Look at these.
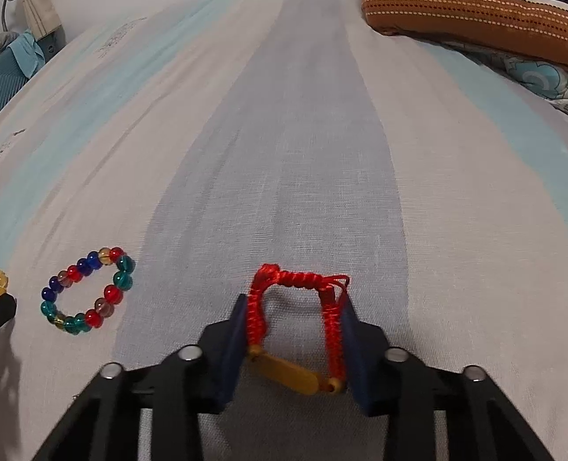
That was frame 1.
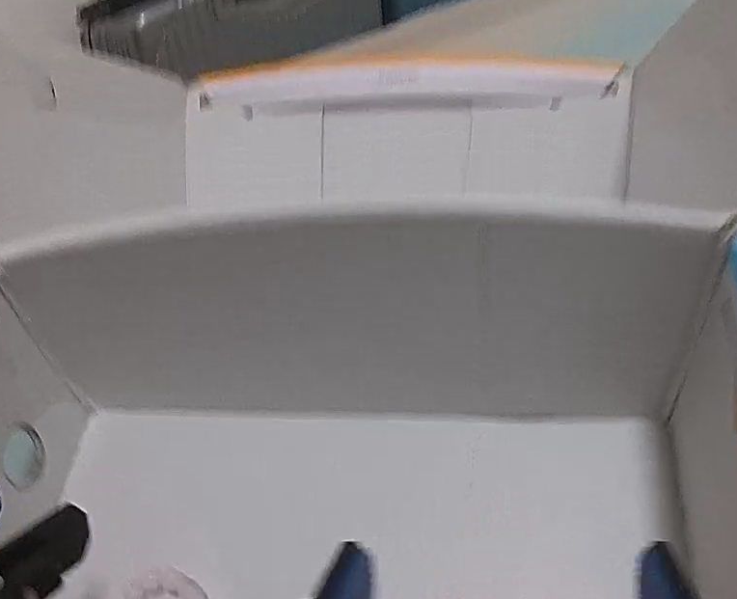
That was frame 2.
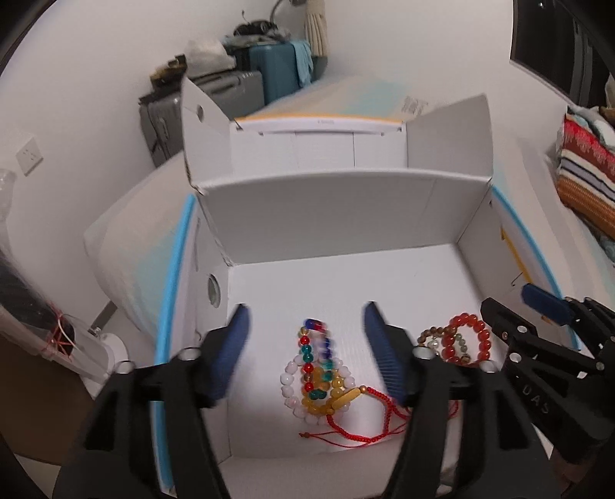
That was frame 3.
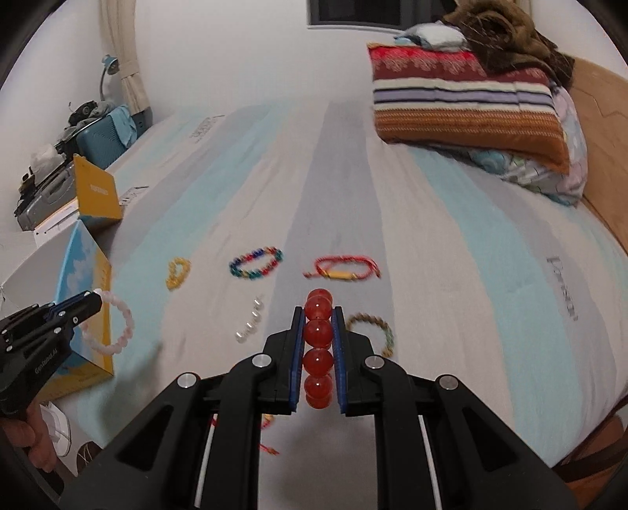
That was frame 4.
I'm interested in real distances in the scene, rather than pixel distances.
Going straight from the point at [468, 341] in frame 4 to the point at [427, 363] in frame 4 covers 2.5 in.
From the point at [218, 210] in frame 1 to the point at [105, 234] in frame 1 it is 3.2 in.
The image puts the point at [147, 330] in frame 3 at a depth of 10.5 in.
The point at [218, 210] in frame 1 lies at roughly 6.1 in from the camera.
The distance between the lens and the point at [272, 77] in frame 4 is 35.7 in.
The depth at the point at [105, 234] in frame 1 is 5.9 in.
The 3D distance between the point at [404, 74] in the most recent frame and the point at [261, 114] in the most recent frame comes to 24.1 in.
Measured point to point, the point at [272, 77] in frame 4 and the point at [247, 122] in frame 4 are 12.7 in apart.
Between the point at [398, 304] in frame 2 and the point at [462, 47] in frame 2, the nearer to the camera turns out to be the point at [398, 304] in frame 2.
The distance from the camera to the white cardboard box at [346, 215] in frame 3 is 9.4 in.
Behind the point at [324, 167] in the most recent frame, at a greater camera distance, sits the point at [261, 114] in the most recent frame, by 13.1 in.
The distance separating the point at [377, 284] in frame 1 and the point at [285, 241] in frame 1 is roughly 2.0 in.
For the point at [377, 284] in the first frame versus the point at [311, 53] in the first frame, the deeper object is the point at [311, 53] in the first frame.
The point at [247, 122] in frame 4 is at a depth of 33.4 in.
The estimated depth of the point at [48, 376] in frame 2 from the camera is 11.7 in.
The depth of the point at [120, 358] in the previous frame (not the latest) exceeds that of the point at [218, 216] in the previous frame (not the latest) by 16.0 in.
